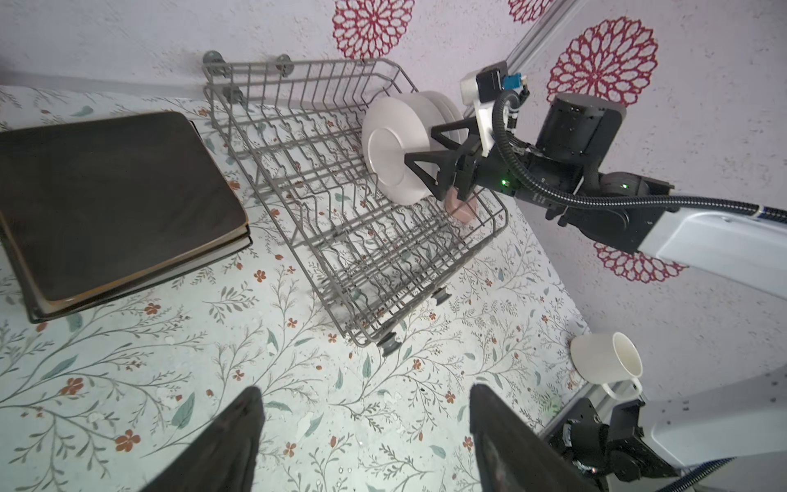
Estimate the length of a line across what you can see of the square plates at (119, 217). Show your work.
True span ≈ 21.5 cm
Edge pixels: (89, 121), (142, 290)
Apparent span = √((142 - 89)² + (290 - 121)²) = 177 px
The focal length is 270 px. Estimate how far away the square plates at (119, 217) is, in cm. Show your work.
Depth = focal length × true span / apparent span = 270 × 21.5 / 177 = 32.8 cm
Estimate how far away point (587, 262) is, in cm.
71.2
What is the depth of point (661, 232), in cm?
27.6
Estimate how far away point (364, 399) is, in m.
0.389
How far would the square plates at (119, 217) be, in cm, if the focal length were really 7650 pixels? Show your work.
Depth = focal length × true span / apparent span = 7650 × 21.5 / 177 = 929.2 cm
